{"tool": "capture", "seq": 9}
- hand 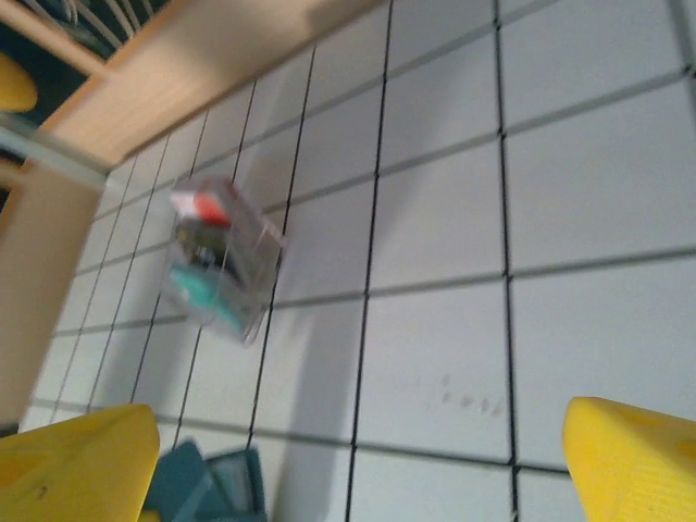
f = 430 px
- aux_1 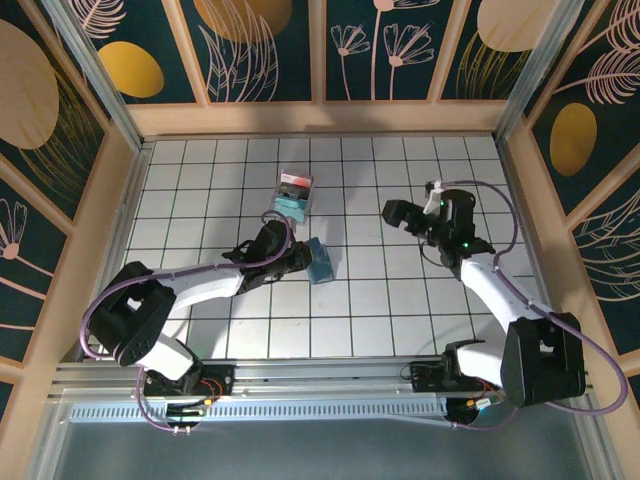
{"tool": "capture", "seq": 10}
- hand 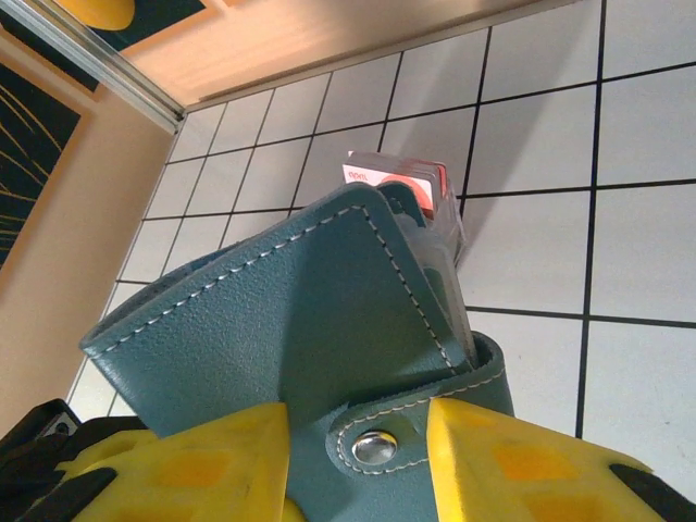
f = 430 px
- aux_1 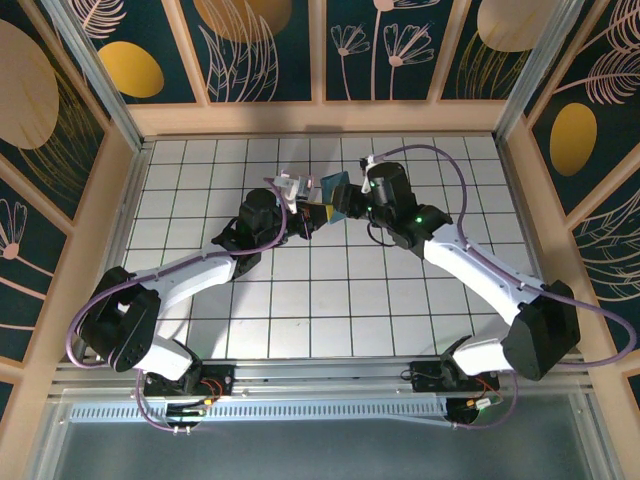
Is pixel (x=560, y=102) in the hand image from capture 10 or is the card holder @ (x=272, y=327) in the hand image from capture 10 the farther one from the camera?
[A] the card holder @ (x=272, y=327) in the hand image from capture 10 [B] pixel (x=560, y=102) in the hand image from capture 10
B

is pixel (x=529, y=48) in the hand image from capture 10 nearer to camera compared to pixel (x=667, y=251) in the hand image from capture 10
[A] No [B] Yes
A

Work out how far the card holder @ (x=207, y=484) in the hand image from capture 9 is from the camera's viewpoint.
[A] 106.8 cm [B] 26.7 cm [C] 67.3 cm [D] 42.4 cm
B

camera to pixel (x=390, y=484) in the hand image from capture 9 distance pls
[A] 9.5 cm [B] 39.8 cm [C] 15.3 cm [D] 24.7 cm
D

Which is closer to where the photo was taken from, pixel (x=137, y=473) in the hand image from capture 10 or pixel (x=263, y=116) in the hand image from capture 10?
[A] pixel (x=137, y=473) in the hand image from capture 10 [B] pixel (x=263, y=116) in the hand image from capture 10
A

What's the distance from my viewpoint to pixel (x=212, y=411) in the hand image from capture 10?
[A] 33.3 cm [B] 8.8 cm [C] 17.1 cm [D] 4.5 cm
B

